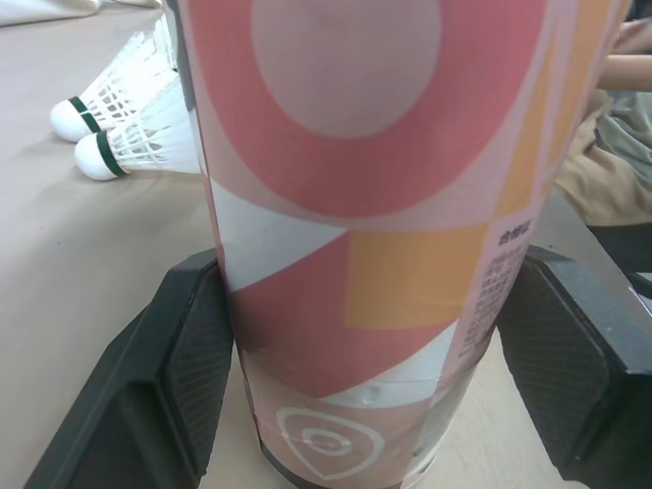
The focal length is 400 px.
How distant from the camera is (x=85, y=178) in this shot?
211 millimetres

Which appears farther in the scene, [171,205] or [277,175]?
[171,205]

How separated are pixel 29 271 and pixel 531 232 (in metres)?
0.172

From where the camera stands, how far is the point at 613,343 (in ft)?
0.185

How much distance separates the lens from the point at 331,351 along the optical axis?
0.065 meters

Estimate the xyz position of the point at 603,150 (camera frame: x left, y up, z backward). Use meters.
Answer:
(-0.569, 0.192, -0.837)

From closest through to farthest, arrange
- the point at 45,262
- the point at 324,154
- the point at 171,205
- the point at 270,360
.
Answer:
the point at 324,154 → the point at 270,360 → the point at 45,262 → the point at 171,205

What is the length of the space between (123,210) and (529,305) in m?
0.180

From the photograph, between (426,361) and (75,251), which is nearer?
(426,361)

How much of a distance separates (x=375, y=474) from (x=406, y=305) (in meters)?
0.051

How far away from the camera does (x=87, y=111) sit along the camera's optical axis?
245 millimetres

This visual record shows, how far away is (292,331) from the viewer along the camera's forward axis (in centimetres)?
6.6

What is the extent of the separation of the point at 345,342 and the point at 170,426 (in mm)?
29

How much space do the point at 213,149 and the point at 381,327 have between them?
36 millimetres

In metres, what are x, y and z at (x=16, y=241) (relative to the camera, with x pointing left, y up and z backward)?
(0.131, 0.000, -0.166)

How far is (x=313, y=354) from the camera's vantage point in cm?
6.7

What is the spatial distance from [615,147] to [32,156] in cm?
97.7

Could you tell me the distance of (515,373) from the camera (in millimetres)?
83

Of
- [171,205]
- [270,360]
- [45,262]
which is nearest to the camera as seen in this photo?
[270,360]

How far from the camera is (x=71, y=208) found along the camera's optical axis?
0.618 ft

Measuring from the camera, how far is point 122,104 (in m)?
0.254

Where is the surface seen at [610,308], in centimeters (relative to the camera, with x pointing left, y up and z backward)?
(-4.3, -1.0, -6.2)

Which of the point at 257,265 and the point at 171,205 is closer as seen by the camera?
the point at 257,265
